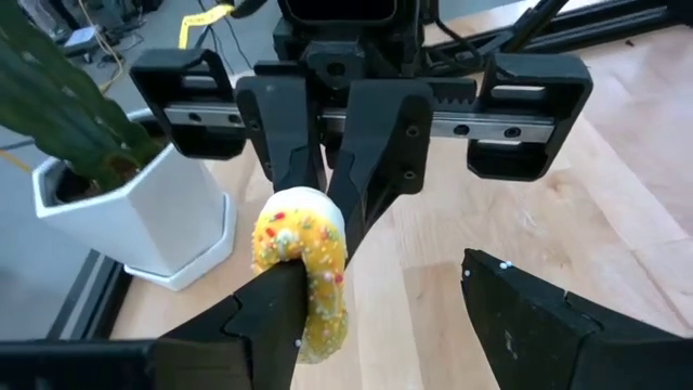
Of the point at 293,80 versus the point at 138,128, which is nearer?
the point at 293,80

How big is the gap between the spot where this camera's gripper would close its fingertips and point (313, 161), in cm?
5.1

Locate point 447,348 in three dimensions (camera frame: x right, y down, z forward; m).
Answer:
(0.076, 0.117, 0.272)

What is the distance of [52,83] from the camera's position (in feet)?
0.808

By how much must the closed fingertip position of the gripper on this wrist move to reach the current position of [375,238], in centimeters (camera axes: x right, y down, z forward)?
(1.6, 2.1, 24.3)

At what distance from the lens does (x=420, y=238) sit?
0.341m

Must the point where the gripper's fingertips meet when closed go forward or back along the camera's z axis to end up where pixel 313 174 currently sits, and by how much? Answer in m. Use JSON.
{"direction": "forward", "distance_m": 0.028}

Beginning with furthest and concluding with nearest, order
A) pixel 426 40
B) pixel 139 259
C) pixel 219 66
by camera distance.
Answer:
pixel 426 40 > pixel 139 259 > pixel 219 66

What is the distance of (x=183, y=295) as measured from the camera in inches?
14.22

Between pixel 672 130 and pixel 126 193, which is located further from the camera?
pixel 672 130

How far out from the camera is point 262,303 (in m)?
0.071

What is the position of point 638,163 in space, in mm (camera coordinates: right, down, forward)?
(281, -35, 338)

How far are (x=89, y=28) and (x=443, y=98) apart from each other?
453.7 cm

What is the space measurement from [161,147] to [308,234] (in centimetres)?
28.5

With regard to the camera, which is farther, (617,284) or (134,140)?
(134,140)

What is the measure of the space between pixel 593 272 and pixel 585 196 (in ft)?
0.264

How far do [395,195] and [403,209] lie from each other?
20.2cm

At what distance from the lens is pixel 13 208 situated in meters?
2.033

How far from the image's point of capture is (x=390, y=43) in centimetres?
15.5

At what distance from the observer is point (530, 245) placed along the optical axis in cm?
31.0

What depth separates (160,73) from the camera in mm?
152

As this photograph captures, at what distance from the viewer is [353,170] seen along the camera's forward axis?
0.130 m

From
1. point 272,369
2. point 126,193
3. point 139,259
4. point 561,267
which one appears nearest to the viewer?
point 272,369

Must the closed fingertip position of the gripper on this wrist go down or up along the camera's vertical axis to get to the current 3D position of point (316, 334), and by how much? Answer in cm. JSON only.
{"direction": "down", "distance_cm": 2.1}

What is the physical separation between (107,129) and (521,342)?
0.323 meters

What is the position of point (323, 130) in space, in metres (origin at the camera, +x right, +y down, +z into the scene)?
(-0.012, -0.031, 0.160)

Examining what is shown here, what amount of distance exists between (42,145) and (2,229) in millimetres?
2378
